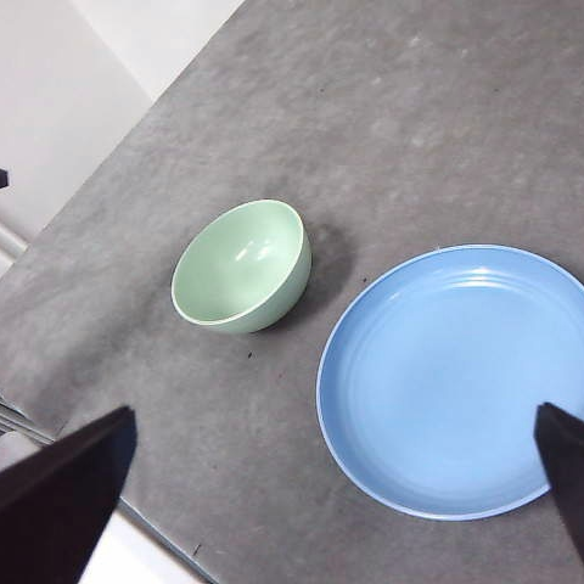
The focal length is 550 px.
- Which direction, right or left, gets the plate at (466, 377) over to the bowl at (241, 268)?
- left
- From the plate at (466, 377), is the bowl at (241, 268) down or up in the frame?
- up
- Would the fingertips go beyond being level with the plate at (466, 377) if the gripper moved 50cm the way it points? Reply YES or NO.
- YES
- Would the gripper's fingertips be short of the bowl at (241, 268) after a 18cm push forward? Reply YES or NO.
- YES
